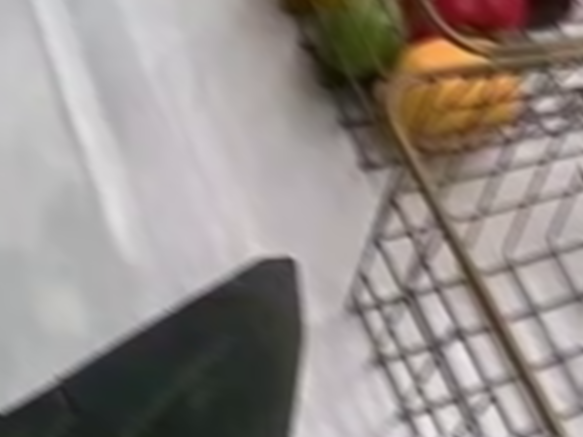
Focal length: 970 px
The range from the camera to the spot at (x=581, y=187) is 52.0 cm.
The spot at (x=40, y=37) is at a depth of 47.4 cm.
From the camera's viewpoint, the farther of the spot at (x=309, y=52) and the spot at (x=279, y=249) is the spot at (x=309, y=52).
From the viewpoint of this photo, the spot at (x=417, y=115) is 47.3 cm away.
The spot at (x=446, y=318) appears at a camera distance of 45.0 cm.
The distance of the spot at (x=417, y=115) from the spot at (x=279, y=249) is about 9.6 cm.
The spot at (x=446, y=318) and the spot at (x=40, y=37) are 23.1 cm apart.
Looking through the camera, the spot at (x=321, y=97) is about 50.2 cm away.
